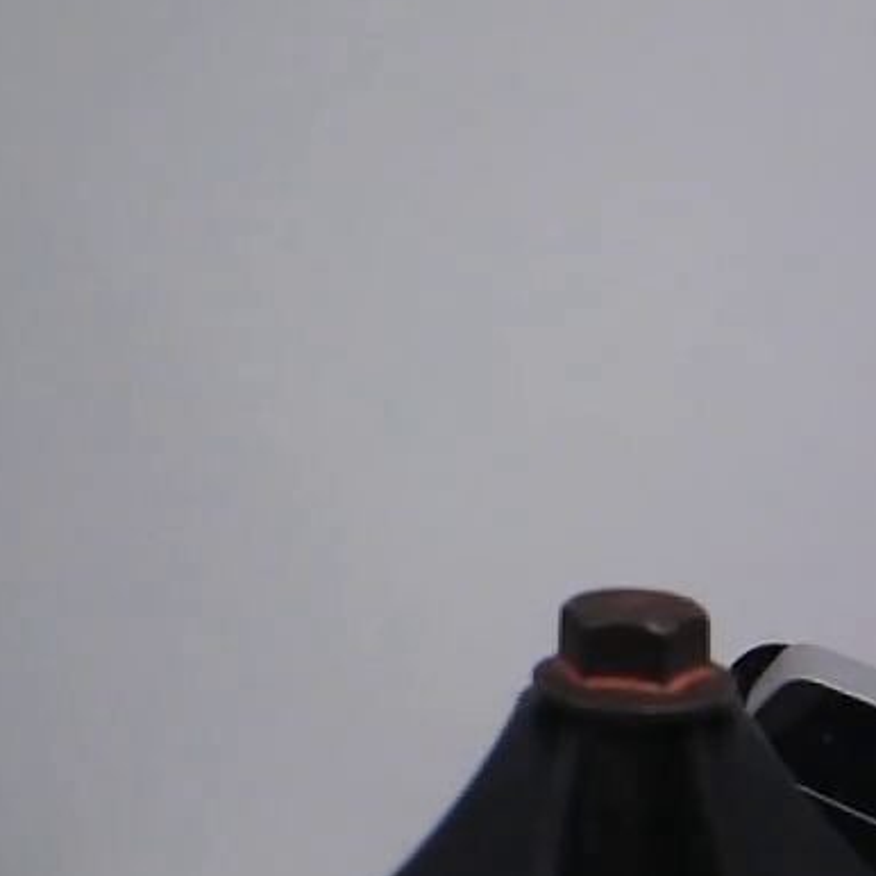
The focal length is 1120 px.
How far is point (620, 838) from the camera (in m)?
0.103
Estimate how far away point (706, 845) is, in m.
0.092
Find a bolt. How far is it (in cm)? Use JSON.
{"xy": [634, 638], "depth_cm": 10.9}
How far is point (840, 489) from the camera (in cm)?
64.9
